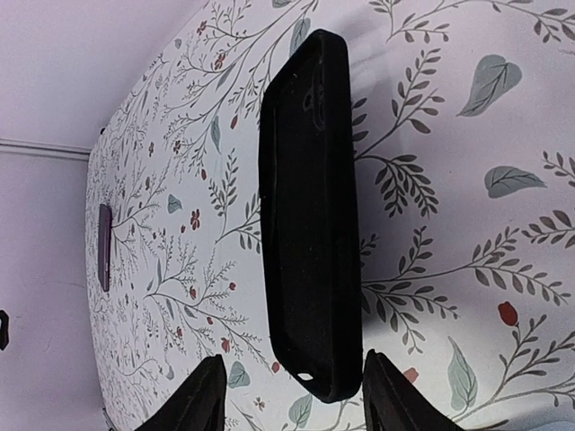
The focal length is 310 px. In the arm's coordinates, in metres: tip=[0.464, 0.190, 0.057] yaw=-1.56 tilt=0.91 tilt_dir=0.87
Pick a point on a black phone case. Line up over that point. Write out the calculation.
Black phone case: pixel (308, 179)
Going straight down, the gripper lands at: (368, 335)
Offset right in the image ≈ -0.015 m
Offset up in the image ≈ 0.071 m
Image right, in the arm's axes = (cos(yaw), sin(yaw)) = (cos(-1.56), sin(-1.56)) = (0.011, -1.000)
Image up, in the arm's axes = (-sin(yaw), cos(yaw)) = (1.000, 0.011)
Move = offset right · image right + offset up · image up = -0.015 · (0.011, -1.000) + 0.071 · (1.000, 0.011) = (0.071, 0.016) m
Target = tip + move = (0.464, 0.190) + (0.071, 0.016) = (0.535, 0.206) m
Distance to move = √(0.071² + 0.016²) = 0.073 m
Lined up before moving (within 0.02 m)? 0.073 ≥ 0.02, so no
